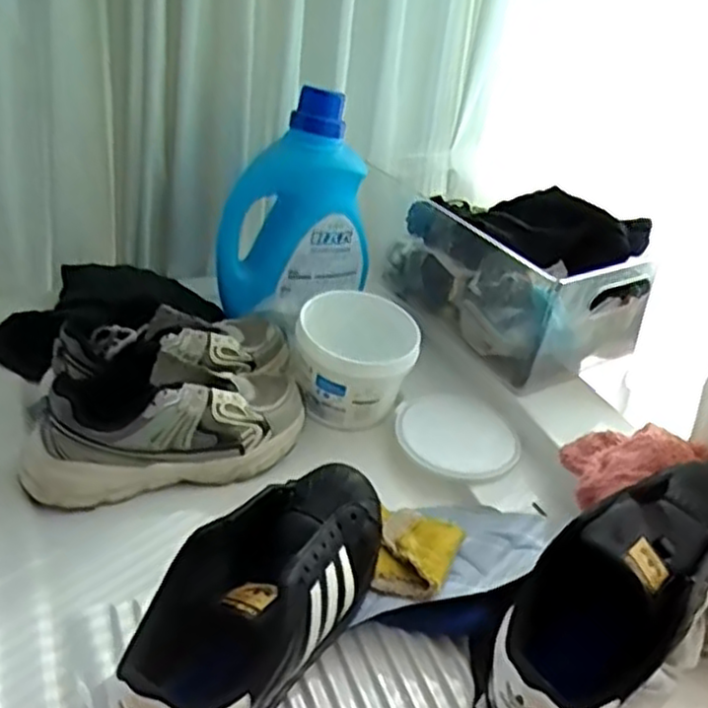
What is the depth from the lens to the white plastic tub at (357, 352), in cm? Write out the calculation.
Edge pixels: (356, 290), (356, 430)
Real span parallel to the image plane: about 14.3 cm
Apparent span = 430 - 290 = 140 px
Focal length: about 750 px
Distance = focal length * real span / apparent span = 750 * 14.3 / 140 = 76.6 cm
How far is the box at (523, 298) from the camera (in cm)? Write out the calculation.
Edge pixels: (385, 270), (637, 342)
Real span parallel to the image plane: about 29.2 cm
Apparent span = sqrt((637 - 385)^2 + (342 - 270)^2) = 262 px
Distance = focal length * real span / apparent span = 750 * 29.2 / 262 = 83.6 cm
